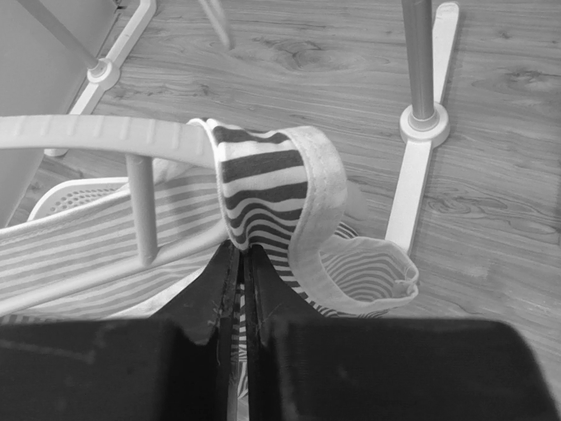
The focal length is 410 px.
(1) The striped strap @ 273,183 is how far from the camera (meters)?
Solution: 0.117
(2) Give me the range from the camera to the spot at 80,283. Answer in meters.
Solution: 0.150
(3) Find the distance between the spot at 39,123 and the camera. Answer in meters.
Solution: 0.100
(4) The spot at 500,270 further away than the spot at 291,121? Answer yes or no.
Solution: No.
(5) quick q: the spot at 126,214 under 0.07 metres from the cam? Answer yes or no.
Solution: No.
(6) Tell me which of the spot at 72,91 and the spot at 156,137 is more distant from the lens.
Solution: spot at 72,91
